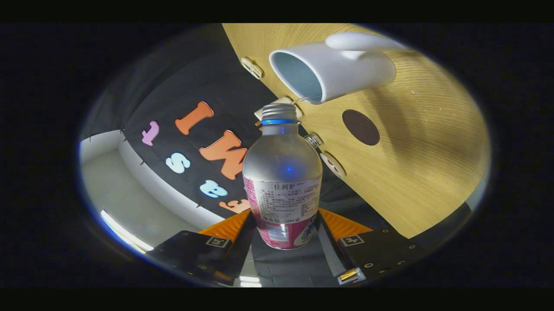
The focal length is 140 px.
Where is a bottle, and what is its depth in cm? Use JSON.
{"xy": [282, 177], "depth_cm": 8.9}
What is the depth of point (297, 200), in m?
0.095
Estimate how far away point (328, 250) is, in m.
0.081
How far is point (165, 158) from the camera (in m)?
0.685
